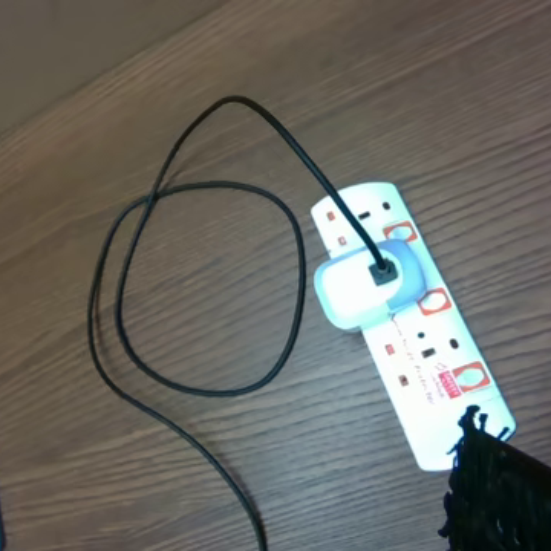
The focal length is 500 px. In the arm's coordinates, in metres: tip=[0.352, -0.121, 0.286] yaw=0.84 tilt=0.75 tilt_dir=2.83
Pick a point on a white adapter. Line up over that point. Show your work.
White adapter: pixel (348, 291)
Where the gripper would land: (364, 413)
Error right in the picture ≈ -0.001 m
Error up in the picture ≈ 0.080 m
Picture right, in the arm's axes = (cos(yaw), sin(yaw)) = (cos(0.84), sin(0.84)) = (0.667, 0.745)
Picture up, in the arm's axes = (-sin(yaw), cos(yaw)) = (-0.745, 0.667)
Move = error right × picture right + error up × picture up = -0.001 × (0.667, 0.745) + 0.080 × (-0.745, 0.667) = (-0.060, 0.053) m
New position = tip + move = (0.352, -0.121) + (-0.060, 0.053) = (0.292, -0.068) m
Distance to move = √((-0.060)² + 0.053²) = 0.080 m
Lined up to begin with (within 0.02 m)? 0.080 ≥ 0.02, so no
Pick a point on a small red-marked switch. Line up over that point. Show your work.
Small red-marked switch: pixel (435, 300)
Where the gripper would land: (364, 413)
Error right in the picture ≈ 0.054 m
Error up in the picture ≈ 0.076 m
Picture right, in the arm's axes = (cos(yaw), sin(yaw)) = (cos(0.84), sin(0.84)) = (0.667, 0.745)
Picture up, in the arm's axes = (-sin(yaw), cos(yaw)) = (-0.745, 0.667)
Move = error right × picture right + error up × picture up = 0.054 × (0.667, 0.745) + 0.076 × (-0.745, 0.667) = (-0.021, 0.091) m
New position = tip + move = (0.352, -0.121) + (-0.021, 0.091) = (0.331, -0.030) m
Distance to move = √((-0.021)² + 0.091²) = 0.093 m
Lined up to begin with (within 0.02 m)? 0.093 ≥ 0.02, so no
